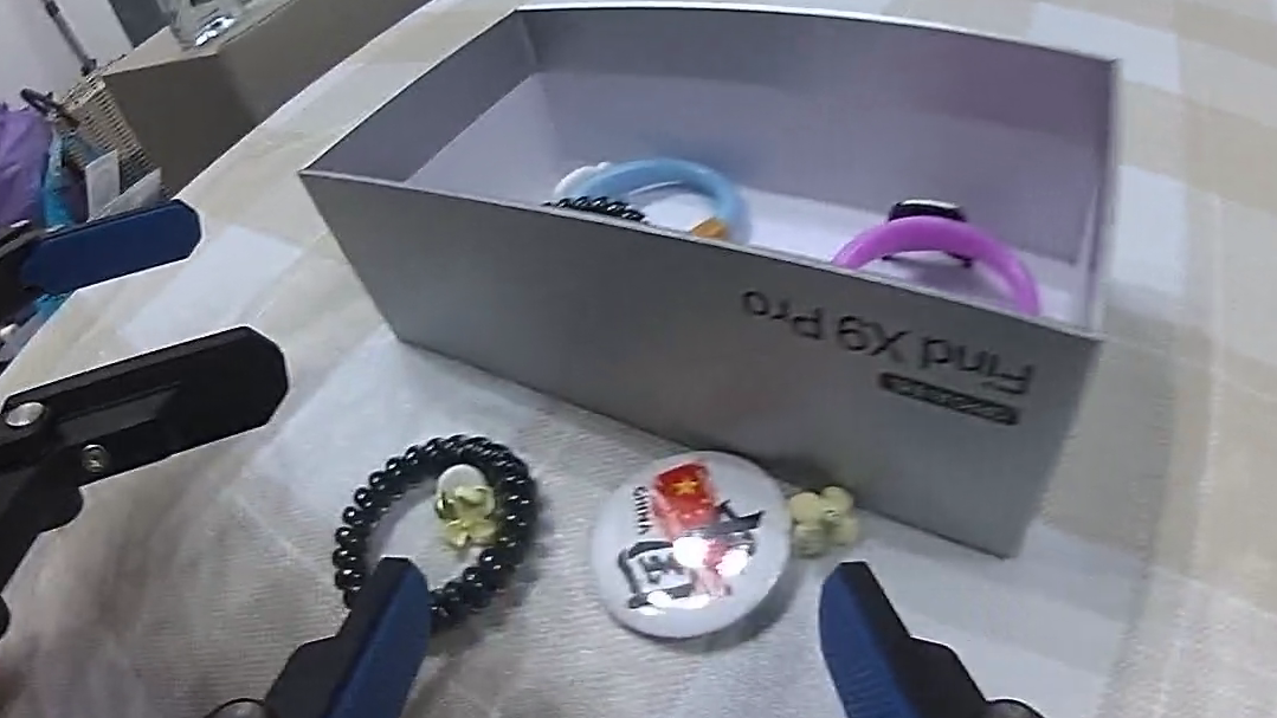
If every pixel's x were replaced by width minus x, which side would the grey box at (892,387) land on, left or right?
Answer:
Left
To push the grey box at (892,387) off the farther of the photo's left and right edges, which side of it do I poke, right or left?
Answer:
Right
